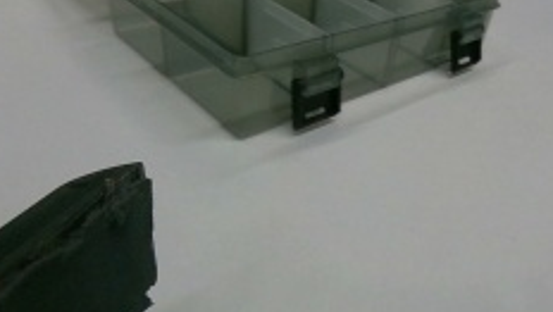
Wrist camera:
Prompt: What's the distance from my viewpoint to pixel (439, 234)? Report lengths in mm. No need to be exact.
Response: 197

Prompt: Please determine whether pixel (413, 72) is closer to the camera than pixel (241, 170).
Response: No

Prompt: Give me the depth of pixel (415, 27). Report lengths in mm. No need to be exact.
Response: 267

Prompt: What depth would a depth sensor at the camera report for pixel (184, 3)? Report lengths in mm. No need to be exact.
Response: 260

